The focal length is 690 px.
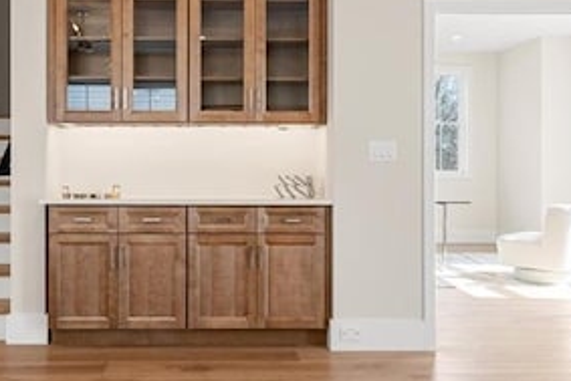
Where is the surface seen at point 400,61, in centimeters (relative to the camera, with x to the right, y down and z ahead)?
(71, -82, 440)

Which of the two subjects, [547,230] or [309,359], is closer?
[309,359]

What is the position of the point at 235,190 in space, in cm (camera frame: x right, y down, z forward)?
(-38, -1, 503)

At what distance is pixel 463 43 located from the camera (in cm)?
941

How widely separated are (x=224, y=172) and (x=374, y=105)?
1.25 m

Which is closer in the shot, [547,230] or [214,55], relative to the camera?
[214,55]

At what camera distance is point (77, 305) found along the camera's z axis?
4.25 metres

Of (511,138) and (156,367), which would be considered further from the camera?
(511,138)

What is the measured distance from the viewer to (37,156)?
4300 millimetres

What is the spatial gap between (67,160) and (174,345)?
155 centimetres

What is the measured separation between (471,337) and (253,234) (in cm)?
166

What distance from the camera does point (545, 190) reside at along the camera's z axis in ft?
29.4

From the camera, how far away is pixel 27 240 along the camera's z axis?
433 centimetres

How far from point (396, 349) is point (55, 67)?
2.82 meters

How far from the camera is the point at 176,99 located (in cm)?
448

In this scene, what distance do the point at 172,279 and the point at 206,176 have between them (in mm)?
974

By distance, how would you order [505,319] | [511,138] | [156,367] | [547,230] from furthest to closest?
[511,138] → [547,230] → [505,319] → [156,367]

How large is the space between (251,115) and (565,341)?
2.53 meters

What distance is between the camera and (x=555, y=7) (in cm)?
449

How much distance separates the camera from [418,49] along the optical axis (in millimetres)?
4411

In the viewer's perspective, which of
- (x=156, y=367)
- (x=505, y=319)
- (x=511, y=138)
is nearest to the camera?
(x=156, y=367)

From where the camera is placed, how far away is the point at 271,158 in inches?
198

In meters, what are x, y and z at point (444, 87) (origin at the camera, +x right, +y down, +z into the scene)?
(2.29, -1.52, 10.24)
